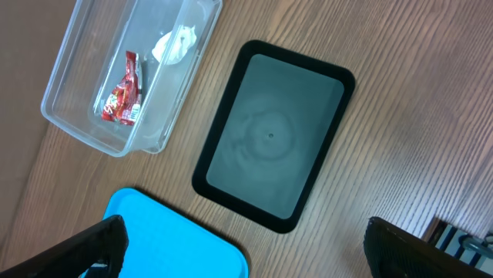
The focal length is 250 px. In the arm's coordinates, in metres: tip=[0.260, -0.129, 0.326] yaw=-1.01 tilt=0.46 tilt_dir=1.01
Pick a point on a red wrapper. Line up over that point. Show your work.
Red wrapper: pixel (122, 106)
Spot straight below the gripper: (286, 156)
Error right in the picture ≈ -0.297 m
Error up in the picture ≈ 0.086 m
Picture right, in the arm's axes = (cos(yaw), sin(yaw)) = (cos(-1.01), sin(-1.01)) = (0.532, -0.847)
Picture up, in the arm's axes = (-sin(yaw), cos(yaw)) = (0.847, 0.532)
Move = error right × picture right + error up × picture up = -0.297 × (0.532, -0.847) + 0.086 × (0.847, 0.532) = (-0.085, 0.297) m
Goal = tip + move = (0.260, -0.129) + (-0.085, 0.297) = (0.175, 0.168) m
Distance to move = √((-0.085)² + 0.297²) = 0.309 m
Lined up to begin with (within 0.02 m)? 0.309 ≥ 0.02, so no
